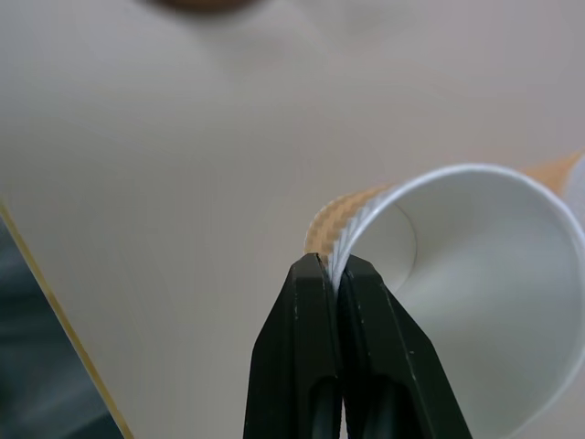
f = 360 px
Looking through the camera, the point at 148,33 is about 0.195 metres away.
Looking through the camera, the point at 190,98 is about 0.201 metres away.
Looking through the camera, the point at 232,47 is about 0.203 metres away.
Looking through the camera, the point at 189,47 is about 0.199 metres away.
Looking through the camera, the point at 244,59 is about 0.205 metres away.
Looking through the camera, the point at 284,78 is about 0.210 metres away.
